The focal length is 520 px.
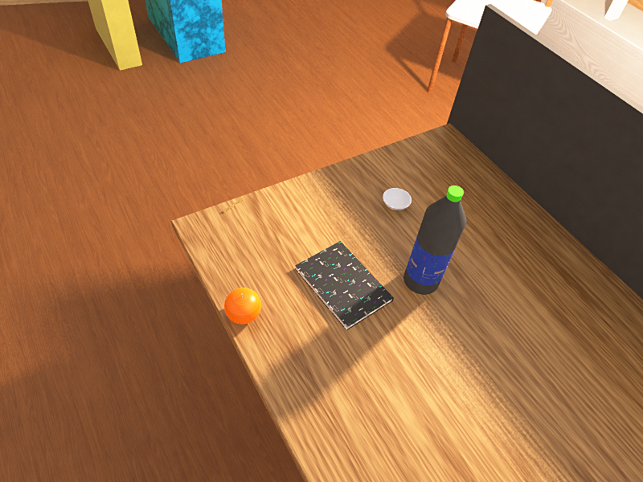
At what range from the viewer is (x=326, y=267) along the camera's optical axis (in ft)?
4.112

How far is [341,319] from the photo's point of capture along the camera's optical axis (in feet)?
3.821

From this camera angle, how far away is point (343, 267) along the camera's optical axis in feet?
4.119

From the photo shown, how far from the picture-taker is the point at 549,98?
1.306 meters

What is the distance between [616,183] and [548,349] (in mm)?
429

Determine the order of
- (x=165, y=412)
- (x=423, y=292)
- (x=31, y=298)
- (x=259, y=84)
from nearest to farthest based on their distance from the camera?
(x=423, y=292), (x=165, y=412), (x=31, y=298), (x=259, y=84)

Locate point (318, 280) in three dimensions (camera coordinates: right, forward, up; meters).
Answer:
(-0.007, 1.226, -0.095)

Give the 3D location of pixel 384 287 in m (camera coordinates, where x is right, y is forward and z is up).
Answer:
(0.150, 1.228, -0.112)

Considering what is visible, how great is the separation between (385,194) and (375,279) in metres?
0.285

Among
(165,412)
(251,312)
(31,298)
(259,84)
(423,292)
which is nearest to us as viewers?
(251,312)

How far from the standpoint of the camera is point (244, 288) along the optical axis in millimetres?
1135

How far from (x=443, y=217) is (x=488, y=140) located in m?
0.611

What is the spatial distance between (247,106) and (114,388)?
1571 mm

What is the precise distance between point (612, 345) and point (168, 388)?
1.316 meters

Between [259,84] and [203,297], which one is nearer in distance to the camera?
[203,297]

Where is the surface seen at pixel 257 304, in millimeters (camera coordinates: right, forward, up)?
(-139, 1124, -139)

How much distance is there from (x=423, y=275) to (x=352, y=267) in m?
0.177

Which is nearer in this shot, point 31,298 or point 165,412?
point 165,412

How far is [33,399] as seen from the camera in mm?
1662

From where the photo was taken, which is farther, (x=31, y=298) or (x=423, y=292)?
(x=31, y=298)

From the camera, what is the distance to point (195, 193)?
227.8cm

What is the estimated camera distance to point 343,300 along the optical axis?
47.14 inches

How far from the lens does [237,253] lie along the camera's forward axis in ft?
4.194
